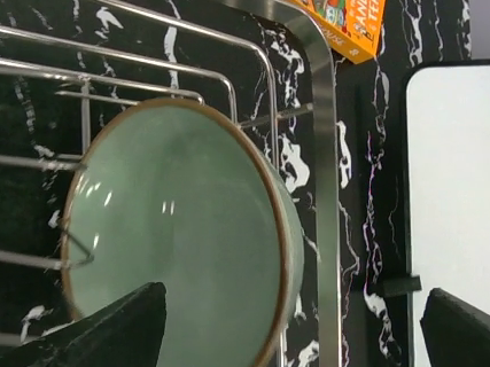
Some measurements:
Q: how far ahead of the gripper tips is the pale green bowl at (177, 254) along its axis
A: 39 millimeters
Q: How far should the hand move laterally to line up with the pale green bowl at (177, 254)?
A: 49 millimeters to the left
